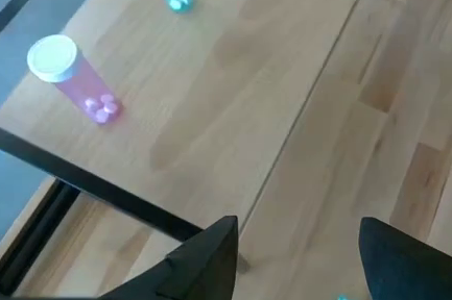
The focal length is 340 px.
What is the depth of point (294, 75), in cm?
24.7
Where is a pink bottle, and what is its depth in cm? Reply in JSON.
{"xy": [57, 63], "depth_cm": 17.6}
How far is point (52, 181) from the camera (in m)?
0.362
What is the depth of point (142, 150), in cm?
22.7
